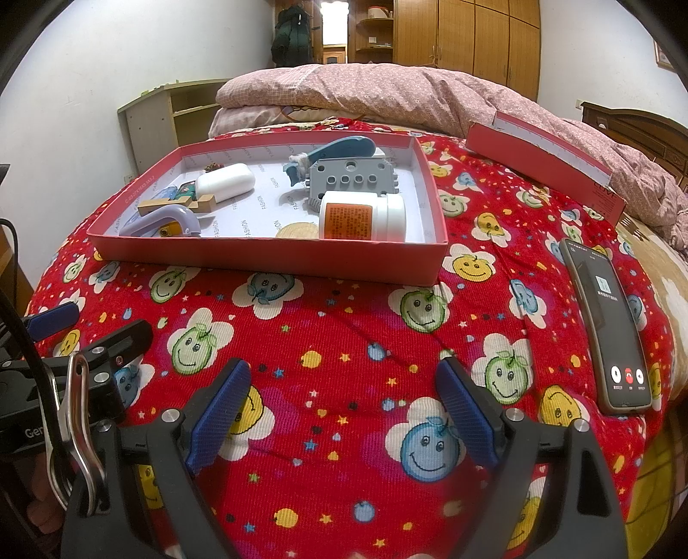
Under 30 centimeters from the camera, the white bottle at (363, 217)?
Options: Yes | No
Yes
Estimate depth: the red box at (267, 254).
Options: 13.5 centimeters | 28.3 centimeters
13.5 centimeters
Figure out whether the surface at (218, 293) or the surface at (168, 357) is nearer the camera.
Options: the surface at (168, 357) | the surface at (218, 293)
the surface at (168, 357)
